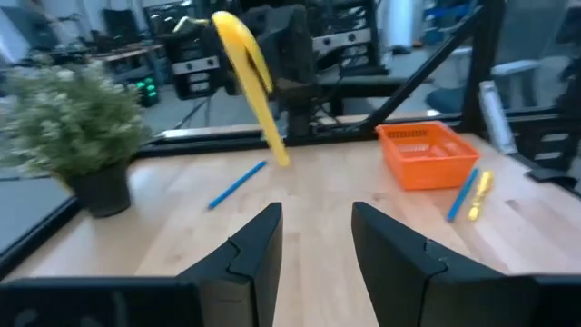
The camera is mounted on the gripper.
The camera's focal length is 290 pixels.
Input: Seen from the wrist camera, if a straight sideways move brings the gripper against the blue pen at column 260, row 164, which side of the blue pen at column 260, row 164, left or right, gets touched?
Output: right
Input: In a left-right flipped copy of this image, is the gripper to the right or left of the potted plant at column 73, row 130?
Output: left
Input: Which way should the potted plant at column 73, row 130 be pushed to move it toward the middle of the photo, right or left?
Output: right
Input: In a left-to-right mirrored copy of this picture, which half holds the part of the orange basket at column 438, row 168: right or left?
Output: left
Input: Which image half, right or left, should the arm drop a lid in so it is on the other side from the part of the orange basket at column 438, row 168?
Output: left
